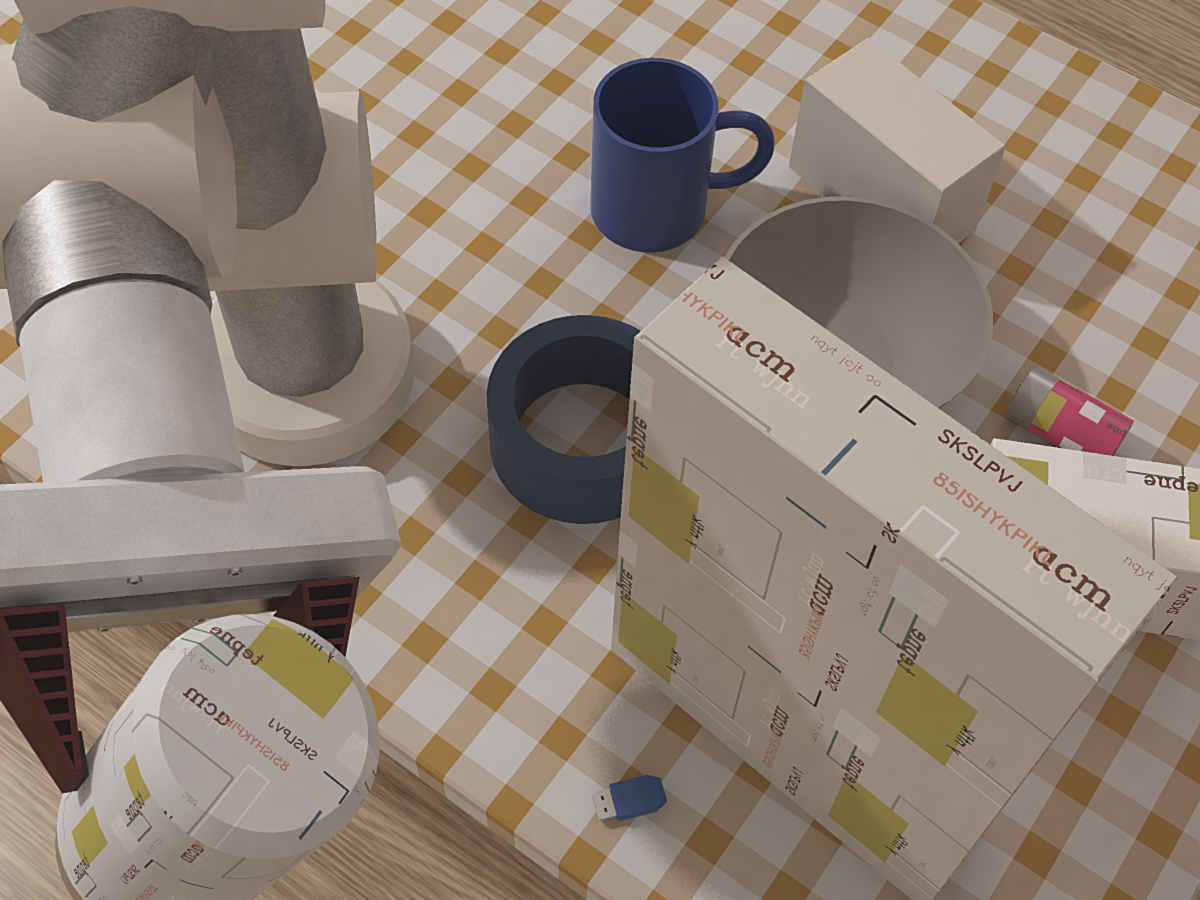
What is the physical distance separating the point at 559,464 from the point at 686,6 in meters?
0.392

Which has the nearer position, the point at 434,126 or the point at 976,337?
the point at 976,337

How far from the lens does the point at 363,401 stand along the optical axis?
2.813 ft

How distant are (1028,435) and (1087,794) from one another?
20.8cm

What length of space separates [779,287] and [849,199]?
6.4 cm

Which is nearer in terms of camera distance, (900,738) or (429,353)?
(900,738)

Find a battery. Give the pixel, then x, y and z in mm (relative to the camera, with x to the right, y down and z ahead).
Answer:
(1067, 415), at (254, -19, 869)

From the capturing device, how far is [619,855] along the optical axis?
2.529 ft

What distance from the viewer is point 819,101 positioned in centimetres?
92.9

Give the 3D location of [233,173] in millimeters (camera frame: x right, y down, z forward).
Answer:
(-150, -113, 655)

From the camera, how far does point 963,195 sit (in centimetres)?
91.3

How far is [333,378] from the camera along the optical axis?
2.811 ft

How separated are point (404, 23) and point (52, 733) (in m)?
0.664

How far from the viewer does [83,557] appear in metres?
0.509

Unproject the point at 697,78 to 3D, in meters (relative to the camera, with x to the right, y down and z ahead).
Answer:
(0.055, -0.211, 0.910)

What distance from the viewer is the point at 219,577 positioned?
0.542m

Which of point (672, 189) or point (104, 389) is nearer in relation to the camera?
point (104, 389)

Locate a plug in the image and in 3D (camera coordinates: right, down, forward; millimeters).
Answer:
[630,798], at (15, 169, 778)

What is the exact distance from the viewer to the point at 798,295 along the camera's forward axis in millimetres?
932
